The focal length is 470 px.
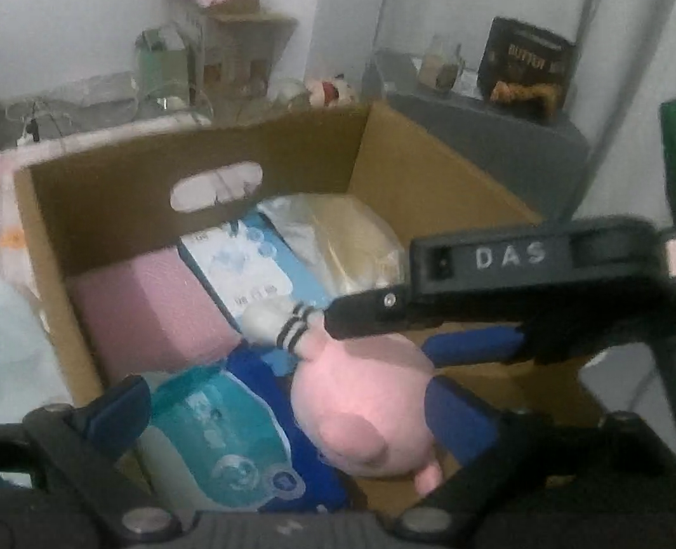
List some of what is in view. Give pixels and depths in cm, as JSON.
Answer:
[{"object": "teal pack", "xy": [220, 429], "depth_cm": 20.6}, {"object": "pink pack", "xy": [150, 308], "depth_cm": 27.8}, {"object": "box", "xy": [195, 156], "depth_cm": 29.8}, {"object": "blue-white pack", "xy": [245, 264], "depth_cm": 32.4}, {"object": "dark tin", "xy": [530, 61], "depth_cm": 89.5}, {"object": "plush", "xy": [358, 397], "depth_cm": 20.1}]

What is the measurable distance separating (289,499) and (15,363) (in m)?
0.13

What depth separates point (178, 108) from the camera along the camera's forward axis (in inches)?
58.78

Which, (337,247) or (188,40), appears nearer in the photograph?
(337,247)

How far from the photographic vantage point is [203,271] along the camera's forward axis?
1.025 ft

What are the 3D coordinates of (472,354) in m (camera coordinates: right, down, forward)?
(0.071, 0.041, 0.237)

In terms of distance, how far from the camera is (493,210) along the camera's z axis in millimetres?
312

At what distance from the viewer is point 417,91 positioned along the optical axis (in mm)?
947

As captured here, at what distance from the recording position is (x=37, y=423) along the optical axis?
7.9 cm

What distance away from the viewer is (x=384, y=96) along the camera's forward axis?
0.93m

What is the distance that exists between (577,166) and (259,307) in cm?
105.5

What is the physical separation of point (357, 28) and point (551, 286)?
159.5 cm

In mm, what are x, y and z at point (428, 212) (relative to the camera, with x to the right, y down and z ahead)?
(71, -48, 359)

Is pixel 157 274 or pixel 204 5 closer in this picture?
pixel 157 274

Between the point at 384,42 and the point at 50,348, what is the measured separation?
1.65m

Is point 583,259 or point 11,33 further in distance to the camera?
point 11,33

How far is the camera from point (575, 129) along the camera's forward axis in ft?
3.33

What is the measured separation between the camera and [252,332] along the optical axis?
9.64 inches
